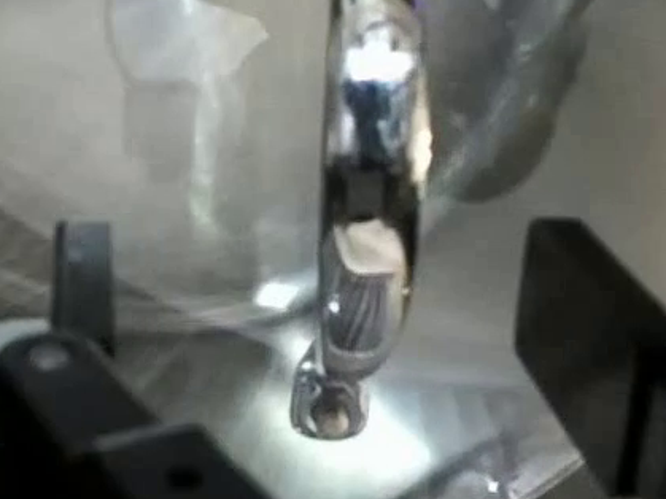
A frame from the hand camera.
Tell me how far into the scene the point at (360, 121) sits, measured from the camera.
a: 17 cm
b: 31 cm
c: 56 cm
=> a
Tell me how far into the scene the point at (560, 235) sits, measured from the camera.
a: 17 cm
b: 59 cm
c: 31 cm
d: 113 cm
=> a
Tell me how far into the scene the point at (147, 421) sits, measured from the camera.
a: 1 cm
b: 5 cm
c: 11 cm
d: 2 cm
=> c
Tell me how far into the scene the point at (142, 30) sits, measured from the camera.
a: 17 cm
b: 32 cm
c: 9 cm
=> b
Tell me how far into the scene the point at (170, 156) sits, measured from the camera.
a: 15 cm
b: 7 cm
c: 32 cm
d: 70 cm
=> c
